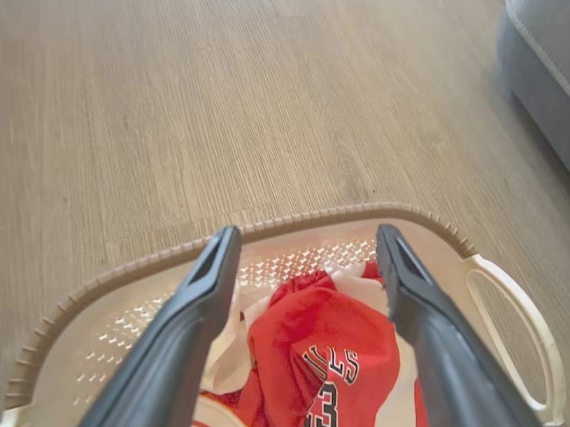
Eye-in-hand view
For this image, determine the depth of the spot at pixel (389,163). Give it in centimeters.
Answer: 44.3 centimeters
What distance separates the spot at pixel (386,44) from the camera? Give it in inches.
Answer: 21.1 inches
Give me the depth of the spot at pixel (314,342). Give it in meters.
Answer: 0.242 meters
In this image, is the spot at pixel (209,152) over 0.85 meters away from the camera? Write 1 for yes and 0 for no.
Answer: 0
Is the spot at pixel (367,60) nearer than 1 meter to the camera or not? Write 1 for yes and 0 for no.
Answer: 1
